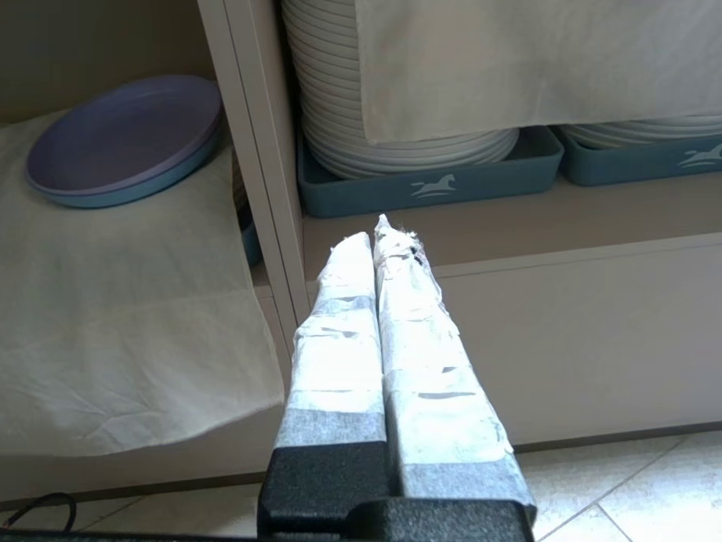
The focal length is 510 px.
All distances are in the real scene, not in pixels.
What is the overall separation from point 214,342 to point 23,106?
433 mm

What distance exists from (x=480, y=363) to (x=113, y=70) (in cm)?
55.4

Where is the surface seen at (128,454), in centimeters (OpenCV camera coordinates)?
(-28.7, 22.5, 60.0)

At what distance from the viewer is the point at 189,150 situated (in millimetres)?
418

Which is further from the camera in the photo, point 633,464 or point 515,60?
point 633,464

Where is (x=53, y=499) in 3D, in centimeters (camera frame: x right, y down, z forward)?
(-42.0, 31.1, 65.8)

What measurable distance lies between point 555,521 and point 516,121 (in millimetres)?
498

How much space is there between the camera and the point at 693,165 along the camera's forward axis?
0.50 m

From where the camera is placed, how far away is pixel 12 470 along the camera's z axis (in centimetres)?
59.6

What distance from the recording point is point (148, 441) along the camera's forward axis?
19.19 inches

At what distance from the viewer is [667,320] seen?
52.1cm

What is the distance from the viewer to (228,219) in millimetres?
426

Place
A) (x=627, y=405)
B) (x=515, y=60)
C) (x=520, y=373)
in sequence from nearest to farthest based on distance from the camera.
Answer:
(x=515, y=60)
(x=520, y=373)
(x=627, y=405)

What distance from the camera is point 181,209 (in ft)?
1.38

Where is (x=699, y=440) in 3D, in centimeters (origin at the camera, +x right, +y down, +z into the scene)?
(45.8, 23.0, 70.6)

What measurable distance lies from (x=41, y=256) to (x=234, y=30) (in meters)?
0.27

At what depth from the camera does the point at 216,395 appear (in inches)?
18.90

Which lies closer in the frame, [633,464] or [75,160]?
[75,160]

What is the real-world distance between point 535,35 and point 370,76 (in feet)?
0.43

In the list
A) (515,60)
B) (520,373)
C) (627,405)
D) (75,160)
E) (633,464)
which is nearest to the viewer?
(515,60)

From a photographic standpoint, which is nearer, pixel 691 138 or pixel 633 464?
pixel 691 138

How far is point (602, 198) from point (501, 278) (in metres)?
0.13

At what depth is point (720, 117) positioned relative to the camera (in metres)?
0.47
